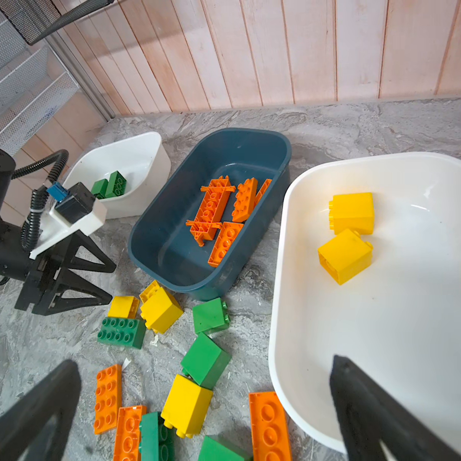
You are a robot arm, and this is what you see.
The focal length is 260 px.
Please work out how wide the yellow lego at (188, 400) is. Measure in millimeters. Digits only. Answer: 42
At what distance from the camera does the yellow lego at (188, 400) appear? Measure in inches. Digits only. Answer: 10.0
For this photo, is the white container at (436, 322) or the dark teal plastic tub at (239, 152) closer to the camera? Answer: white container
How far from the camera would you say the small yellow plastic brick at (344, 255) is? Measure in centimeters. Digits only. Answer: 26.2
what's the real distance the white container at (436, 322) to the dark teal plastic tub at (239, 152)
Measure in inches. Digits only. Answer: 12.3
